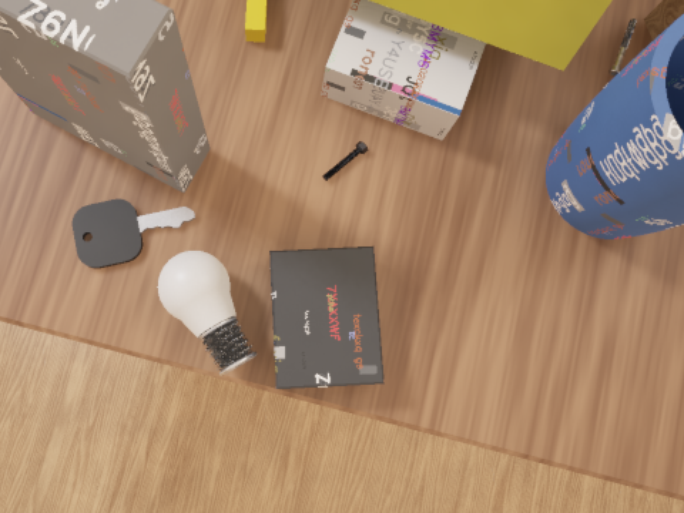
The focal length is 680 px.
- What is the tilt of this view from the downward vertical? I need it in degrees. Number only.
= 12
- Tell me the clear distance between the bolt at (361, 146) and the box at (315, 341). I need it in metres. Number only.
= 0.031
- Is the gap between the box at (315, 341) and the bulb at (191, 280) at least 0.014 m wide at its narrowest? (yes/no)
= No
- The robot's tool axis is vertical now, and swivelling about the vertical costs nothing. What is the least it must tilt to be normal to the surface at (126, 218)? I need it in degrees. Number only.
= 0
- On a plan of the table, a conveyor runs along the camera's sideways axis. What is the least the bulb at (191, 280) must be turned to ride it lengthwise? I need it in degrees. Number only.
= 59
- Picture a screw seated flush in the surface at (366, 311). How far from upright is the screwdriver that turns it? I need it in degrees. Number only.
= 0
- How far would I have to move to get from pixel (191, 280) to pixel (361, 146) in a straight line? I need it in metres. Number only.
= 0.092
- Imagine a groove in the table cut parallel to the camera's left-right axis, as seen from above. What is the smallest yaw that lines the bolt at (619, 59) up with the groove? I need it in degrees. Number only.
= 68
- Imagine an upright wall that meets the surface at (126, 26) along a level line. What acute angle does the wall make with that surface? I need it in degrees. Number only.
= 90
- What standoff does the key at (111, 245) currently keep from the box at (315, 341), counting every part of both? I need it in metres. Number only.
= 0.035
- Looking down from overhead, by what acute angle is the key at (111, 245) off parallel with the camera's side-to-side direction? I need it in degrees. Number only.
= 14
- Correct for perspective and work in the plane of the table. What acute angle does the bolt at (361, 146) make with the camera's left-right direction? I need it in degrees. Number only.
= 41
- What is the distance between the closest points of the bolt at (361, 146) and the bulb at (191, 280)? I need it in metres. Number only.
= 0.057
